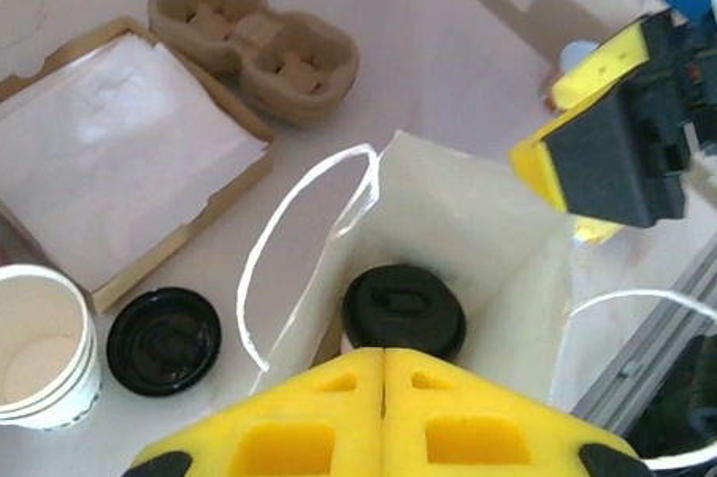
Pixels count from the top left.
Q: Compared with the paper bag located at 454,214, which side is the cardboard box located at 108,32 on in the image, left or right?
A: left
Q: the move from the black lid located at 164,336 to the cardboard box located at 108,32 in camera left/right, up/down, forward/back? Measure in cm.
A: left by 9.2 cm, up by 27.2 cm, forward by 10.7 cm
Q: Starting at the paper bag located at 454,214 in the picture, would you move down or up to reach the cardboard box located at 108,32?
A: up
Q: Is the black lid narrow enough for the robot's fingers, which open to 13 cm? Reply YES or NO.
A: YES
